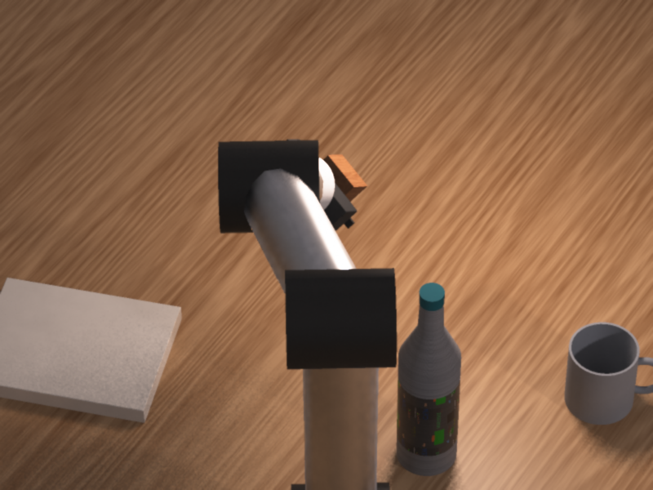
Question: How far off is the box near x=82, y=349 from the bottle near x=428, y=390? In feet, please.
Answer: 1.6 feet

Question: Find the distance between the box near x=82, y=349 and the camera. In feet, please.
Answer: 11.0 feet

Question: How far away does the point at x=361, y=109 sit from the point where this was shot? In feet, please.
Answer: 12.1 feet

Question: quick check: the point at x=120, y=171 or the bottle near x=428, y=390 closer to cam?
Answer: the bottle near x=428, y=390

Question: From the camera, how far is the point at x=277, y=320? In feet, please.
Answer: 11.2 feet

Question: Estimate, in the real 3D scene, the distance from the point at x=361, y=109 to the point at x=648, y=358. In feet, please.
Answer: 2.1 feet

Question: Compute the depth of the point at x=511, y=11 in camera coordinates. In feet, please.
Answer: 12.6 feet

